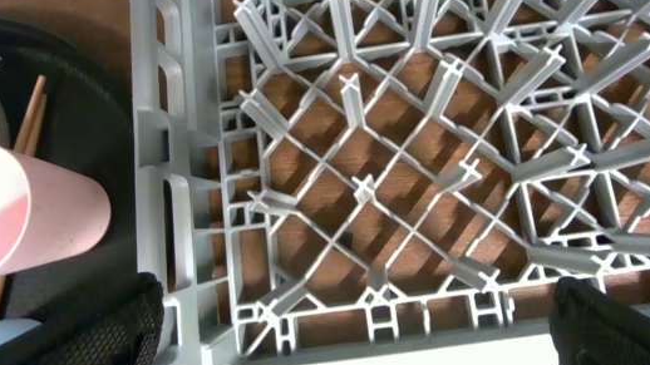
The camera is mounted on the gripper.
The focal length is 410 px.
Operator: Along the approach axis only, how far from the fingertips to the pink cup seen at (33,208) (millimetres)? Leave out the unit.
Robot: 110
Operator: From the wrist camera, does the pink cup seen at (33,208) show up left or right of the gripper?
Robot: left
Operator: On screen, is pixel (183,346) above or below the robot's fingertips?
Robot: below
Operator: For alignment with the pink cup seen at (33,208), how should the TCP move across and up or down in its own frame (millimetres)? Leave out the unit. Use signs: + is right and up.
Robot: (-173, -49)
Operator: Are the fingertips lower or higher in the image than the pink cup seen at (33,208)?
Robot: lower
